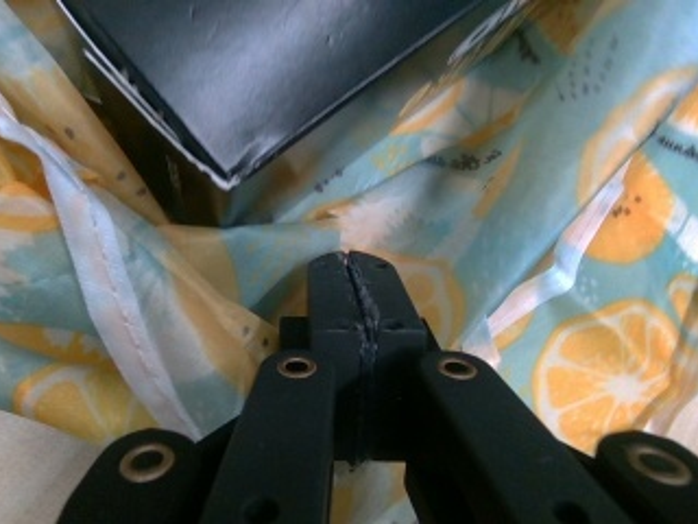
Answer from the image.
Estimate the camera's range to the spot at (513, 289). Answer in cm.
About 11.6 centimetres
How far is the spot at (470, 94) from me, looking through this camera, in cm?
About 13.8 centimetres
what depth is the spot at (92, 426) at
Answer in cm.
About 7.2 centimetres
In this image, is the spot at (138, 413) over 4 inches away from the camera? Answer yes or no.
No
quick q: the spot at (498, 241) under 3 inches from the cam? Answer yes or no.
No
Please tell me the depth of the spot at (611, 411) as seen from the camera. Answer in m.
About 0.126 metres
